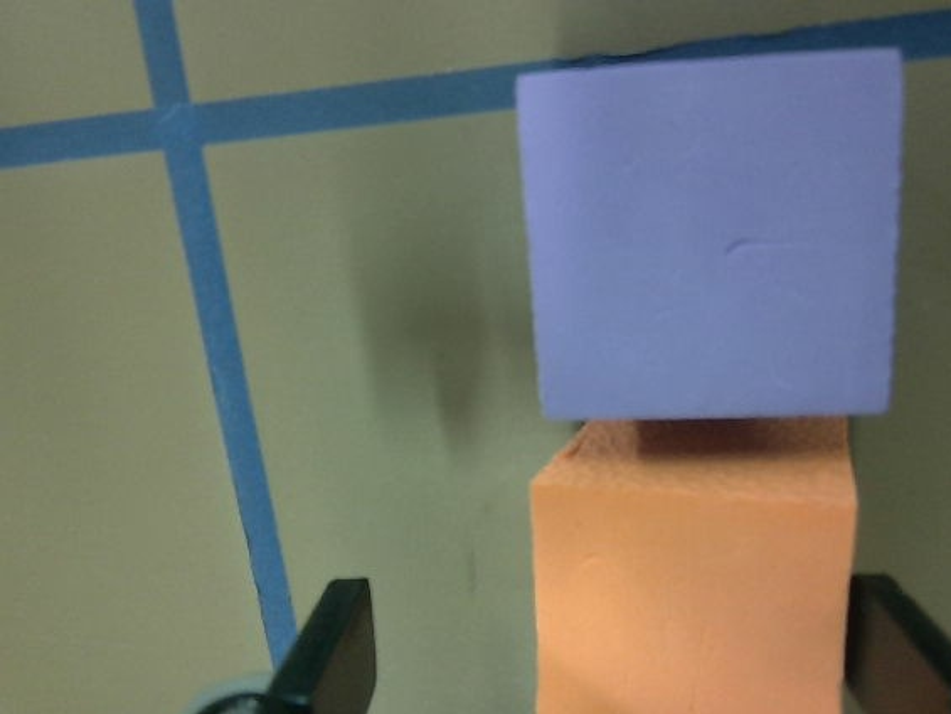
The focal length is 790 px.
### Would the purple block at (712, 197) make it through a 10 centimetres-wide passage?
yes

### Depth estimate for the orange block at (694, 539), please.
Roughly 14.4 centimetres.

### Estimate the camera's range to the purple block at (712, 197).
Around 12.9 centimetres.

